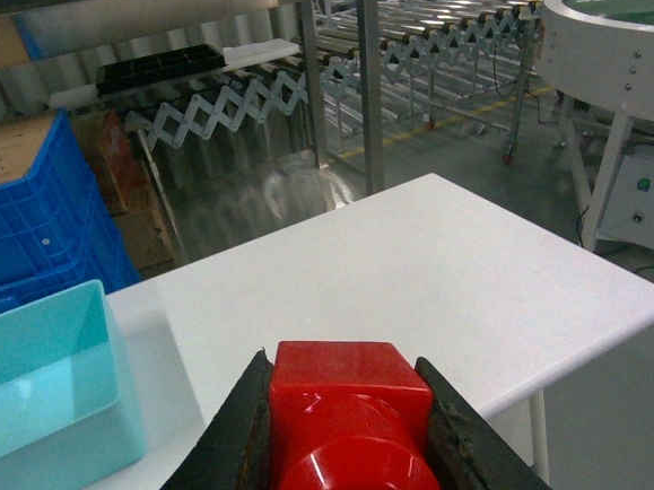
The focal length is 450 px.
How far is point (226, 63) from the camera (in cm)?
169.0
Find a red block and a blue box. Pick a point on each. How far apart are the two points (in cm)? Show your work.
Red block: at (349, 437), depth ≈ 7.2 cm
Blue box: at (27, 374), depth ≈ 62.0 cm
Offset in the image plane ≈ 40.0 cm
Depth offset = 62.0 - 7.2 = 54.8 cm
Distance = √(offset in the image plane² + depth offset²) = √(40.0² + 54.8²) = 67.8 cm
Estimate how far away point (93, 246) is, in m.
0.870
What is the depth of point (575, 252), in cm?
66.2
